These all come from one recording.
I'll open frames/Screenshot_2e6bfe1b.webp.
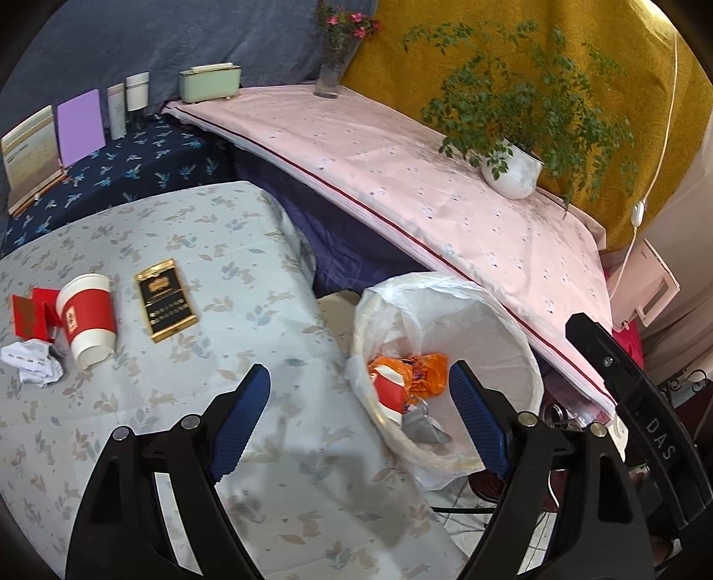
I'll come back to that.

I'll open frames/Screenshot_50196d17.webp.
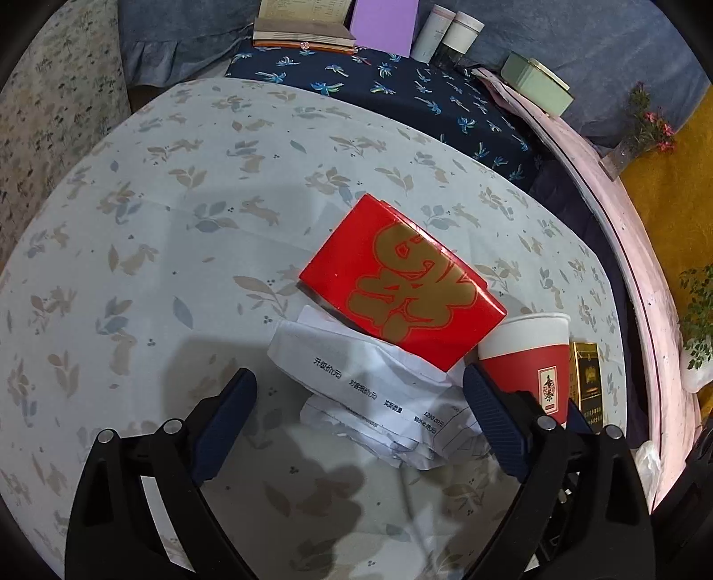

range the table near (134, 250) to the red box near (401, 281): 0.16 m
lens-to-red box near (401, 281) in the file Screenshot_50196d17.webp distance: 0.13 m
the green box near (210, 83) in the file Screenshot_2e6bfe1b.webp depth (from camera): 0.56 m
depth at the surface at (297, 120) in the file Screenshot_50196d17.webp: 0.21 m
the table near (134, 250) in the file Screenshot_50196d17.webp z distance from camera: 0.12 m
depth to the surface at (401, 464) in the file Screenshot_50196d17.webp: 0.12 m
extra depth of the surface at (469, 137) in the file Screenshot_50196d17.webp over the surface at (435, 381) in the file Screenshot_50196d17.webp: 0.32 m
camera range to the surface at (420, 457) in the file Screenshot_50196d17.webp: 0.11 m
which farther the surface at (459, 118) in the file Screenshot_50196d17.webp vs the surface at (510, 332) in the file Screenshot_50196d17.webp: The surface at (459, 118) in the file Screenshot_50196d17.webp
